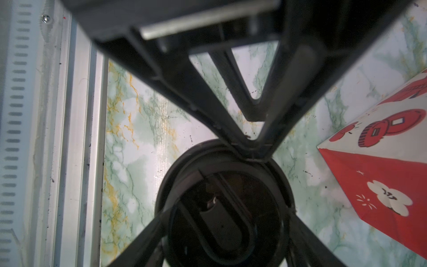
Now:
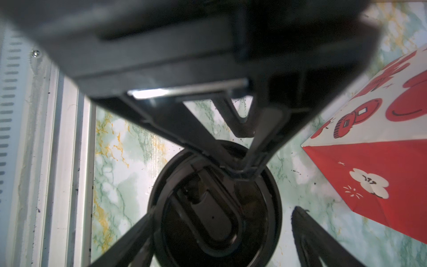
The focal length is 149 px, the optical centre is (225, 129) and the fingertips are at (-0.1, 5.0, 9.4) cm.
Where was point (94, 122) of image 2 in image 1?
[105, 99]
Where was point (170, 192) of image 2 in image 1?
[177, 199]
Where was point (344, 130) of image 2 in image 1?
[373, 139]
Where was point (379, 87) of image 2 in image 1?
[421, 96]
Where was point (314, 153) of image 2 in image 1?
[331, 157]
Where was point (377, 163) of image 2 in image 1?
[405, 182]
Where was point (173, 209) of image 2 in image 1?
[181, 215]
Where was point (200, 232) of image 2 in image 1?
[208, 240]
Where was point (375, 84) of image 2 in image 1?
[414, 90]
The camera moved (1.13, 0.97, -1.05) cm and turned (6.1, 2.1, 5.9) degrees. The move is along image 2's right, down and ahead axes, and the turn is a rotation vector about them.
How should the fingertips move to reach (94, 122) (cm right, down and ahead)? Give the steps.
In image 1: (105, 99)
Lens distortion: small
Without the rotation = (105, 99) rotated by (-6.1, -2.1, -5.9) degrees = (95, 127)
Disparity in y = 127 − 122 = 5 px, too small to triangulate
Depth by eye ≈ 21.1 cm
Right of the camera = (x − centre x) × depth ÷ focal length = (94 − 225) × 21.1 ÷ 149 = -18.6 cm
Down from the camera = (y − centre y) × depth ÷ focal length = (122 − 129) × 21.1 ÷ 149 = -1.0 cm
From the fingertips = (right, down, depth) − fingertips = (-18.6, -1.0, 21.1) − (-0.1, 5.0, 9.4) = (-18.5, -6.0, 11.7) cm
Would closing now pinch that exact spot? no
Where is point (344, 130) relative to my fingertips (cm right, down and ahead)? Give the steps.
In image 1: (373, 139)
Lens distortion: small
Without the rotation = (373, 139) rotated by (-6.1, -2.1, -5.9) degrees = (365, 140)
Disparity in x = 365 − 344 = 21 px
Pixels from centre = 365 − 225 = 140 px
Depth = (focal length × move right − pixels from centre × move ahead) ÷ disparity = (149 × 1.13 − 140 × (-1.05)) ÷ 21 = (168.37 − (-147)) ÷ 21 = 315.37 ÷ 21 = 15.0 cm
Right of the camera = (x − centre x) × depth ÷ focal length = (344 − 225) × 15.0 ÷ 149 = 12.0 cm
Down from the camera = (y − centre y) × depth ÷ focal length = (130 − 129) × 15.0 ÷ 149 = 0.1 cm
From the fingertips = (right, down, depth) − fingertips = (12.0, 0.1, 15.0) − (-0.1, 5.0, 9.4) = (12.1, -4.9, 5.6) cm
Would closing now pinch that exact spot? no
